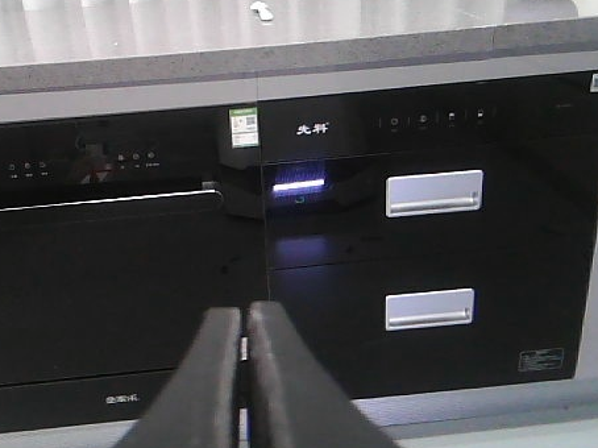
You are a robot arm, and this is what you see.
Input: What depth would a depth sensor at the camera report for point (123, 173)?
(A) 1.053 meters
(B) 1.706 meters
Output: A
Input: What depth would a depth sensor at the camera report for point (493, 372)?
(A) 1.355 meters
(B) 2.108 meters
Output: A
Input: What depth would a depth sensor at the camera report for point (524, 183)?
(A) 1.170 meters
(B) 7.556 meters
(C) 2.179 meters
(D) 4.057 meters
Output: A
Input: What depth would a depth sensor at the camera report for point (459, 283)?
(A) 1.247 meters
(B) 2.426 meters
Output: A
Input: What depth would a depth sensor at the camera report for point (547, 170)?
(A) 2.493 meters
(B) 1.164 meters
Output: B
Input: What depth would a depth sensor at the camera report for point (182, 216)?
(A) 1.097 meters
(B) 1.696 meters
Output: A
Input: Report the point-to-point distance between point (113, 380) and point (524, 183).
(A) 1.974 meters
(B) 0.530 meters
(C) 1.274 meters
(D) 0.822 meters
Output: D
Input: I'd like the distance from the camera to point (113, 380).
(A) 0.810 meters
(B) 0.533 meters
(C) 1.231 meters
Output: C
